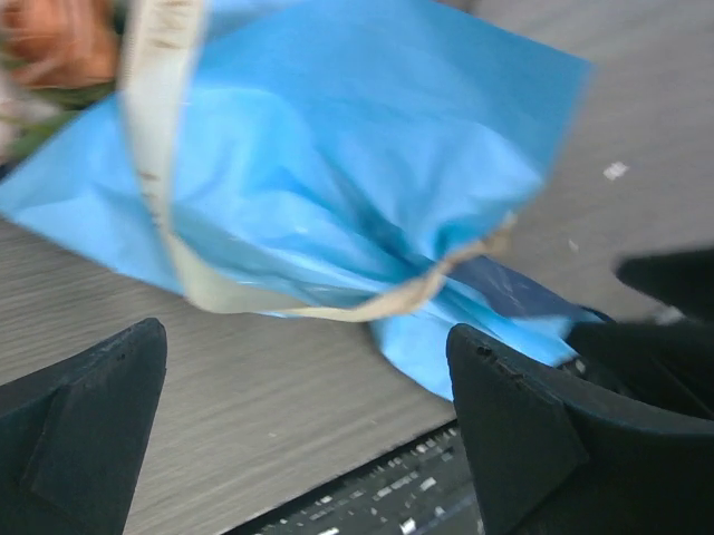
1. The spot at (438, 435) and the spot at (3, 114): which one is nearer to the camera?
the spot at (3, 114)
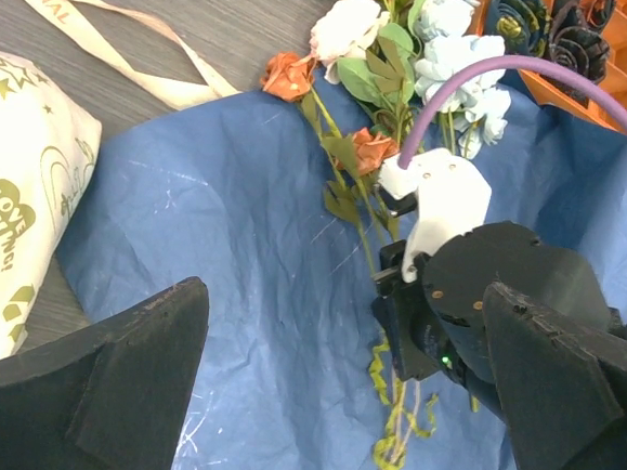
2. The spot at (287, 355) and the spot at (462, 315): which one is nearer to the camera?
the spot at (462, 315)
